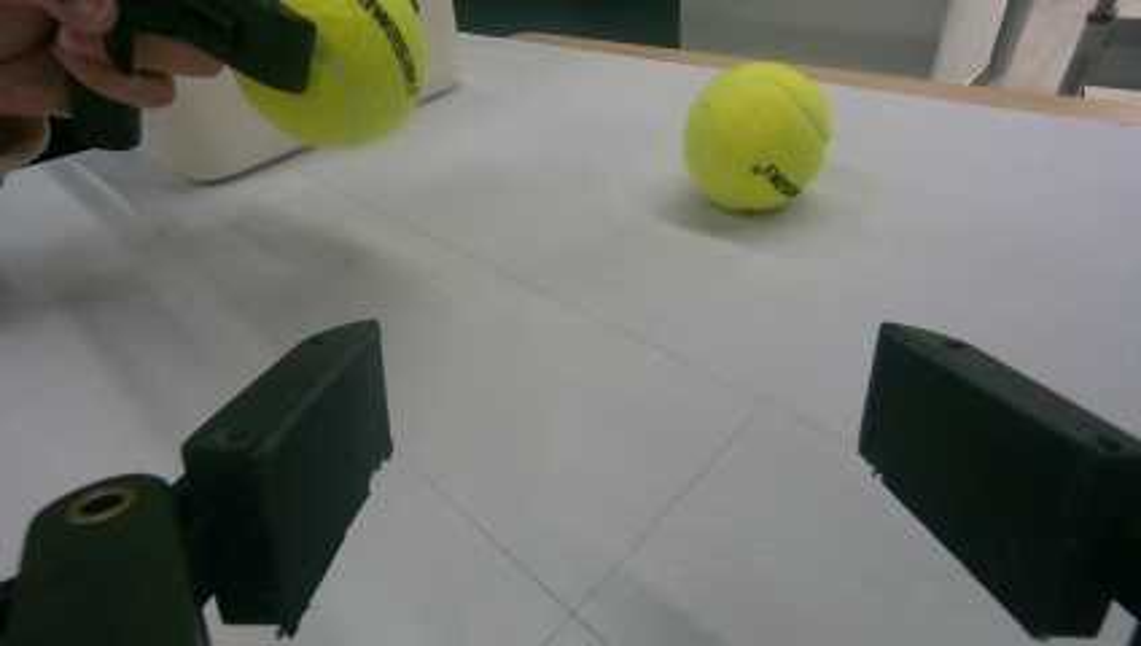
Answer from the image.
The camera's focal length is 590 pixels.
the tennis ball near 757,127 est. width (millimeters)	62
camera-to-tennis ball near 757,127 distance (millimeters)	246
